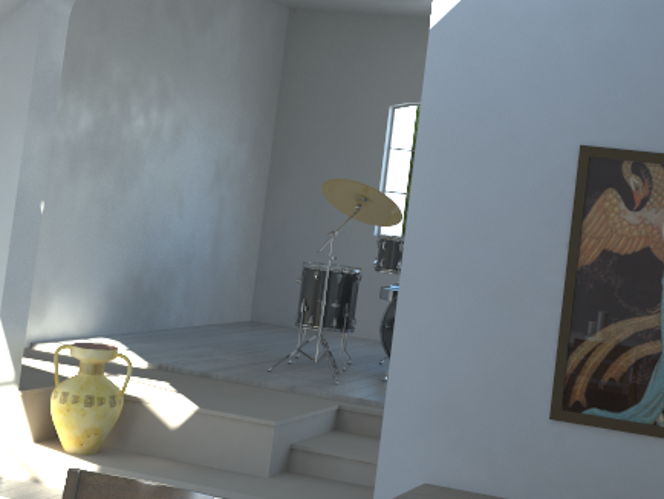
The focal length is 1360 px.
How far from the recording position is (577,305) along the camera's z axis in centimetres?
513

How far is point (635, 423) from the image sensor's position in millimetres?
5038

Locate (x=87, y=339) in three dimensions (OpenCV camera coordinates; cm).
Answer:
(-177, 64, 1027)

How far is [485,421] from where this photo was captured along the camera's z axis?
17.3 ft

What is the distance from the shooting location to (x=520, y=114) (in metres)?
5.23

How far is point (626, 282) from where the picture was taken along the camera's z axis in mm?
5059

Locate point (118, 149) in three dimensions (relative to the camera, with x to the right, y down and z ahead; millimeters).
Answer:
(-1600, -763, 10405)

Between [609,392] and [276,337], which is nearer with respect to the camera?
[609,392]

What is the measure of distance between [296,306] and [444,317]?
7363 mm

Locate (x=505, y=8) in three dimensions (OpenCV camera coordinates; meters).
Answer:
(0.68, -0.95, 5.25)

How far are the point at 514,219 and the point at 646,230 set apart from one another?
52cm

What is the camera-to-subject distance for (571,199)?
16.9 ft

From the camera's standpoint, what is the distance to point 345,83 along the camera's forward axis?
12.5 metres

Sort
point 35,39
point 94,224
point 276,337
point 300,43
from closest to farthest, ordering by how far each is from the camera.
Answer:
point 35,39 → point 94,224 → point 276,337 → point 300,43

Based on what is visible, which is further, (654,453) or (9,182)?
(9,182)

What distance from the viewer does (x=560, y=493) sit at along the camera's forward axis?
5.16 m

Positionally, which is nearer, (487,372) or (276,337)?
(487,372)

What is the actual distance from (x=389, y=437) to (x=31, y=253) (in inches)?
125

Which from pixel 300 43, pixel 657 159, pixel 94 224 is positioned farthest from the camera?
pixel 300 43

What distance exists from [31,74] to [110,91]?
8.44 ft

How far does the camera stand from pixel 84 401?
7827 millimetres

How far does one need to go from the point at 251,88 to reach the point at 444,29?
701 centimetres

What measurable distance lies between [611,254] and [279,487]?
3139 millimetres
